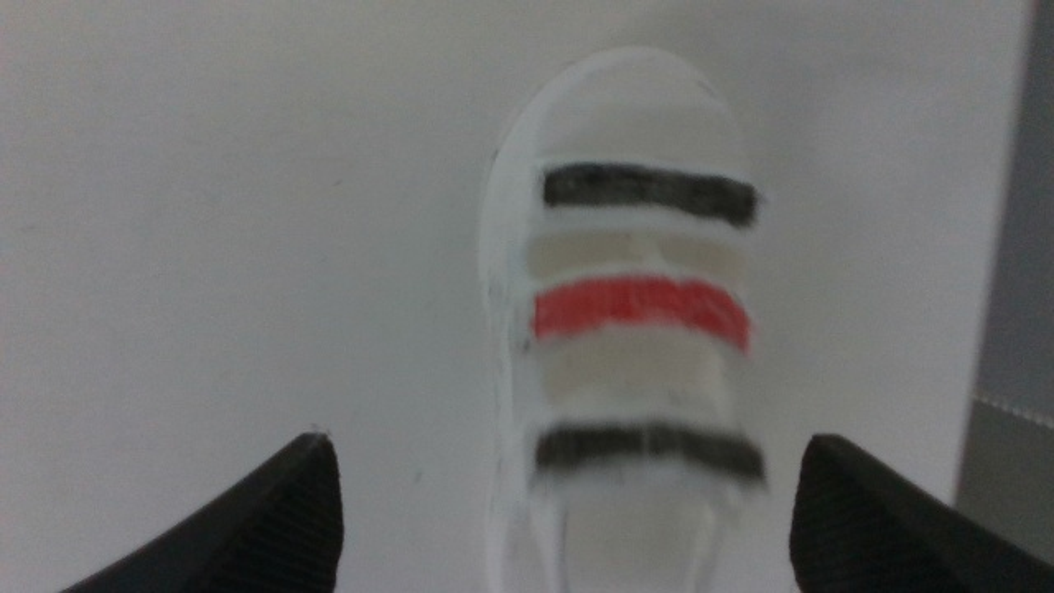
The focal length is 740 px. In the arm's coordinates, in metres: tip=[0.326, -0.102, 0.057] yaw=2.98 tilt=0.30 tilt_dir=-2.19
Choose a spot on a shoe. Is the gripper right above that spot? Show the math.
Shoe: pixel (643, 310)
Where the gripper would land: (544, 466)
Error right in the image ≈ 0.019 m
Error up in the image ≈ 0.029 m
Image right, in the arm's axes = (cos(yaw), sin(yaw)) = (cos(2.98), sin(2.98)) = (-0.987, 0.161)
Image up, in the arm's axes = (-sin(yaw), cos(yaw)) = (-0.161, -0.987)
Move = error right × image right + error up × image up = 0.019 × (-0.987, 0.161) + 0.029 × (-0.161, -0.987) = (-0.023, -0.026) m
Target = tip + move = (0.326, -0.102) + (-0.023, -0.026) = (0.303, -0.128) m
Distance to move = √((-0.023)² + (-0.026)²) = 0.035 m
Lined up (within 0.02 m)? 0.035 ≥ 0.02, so no
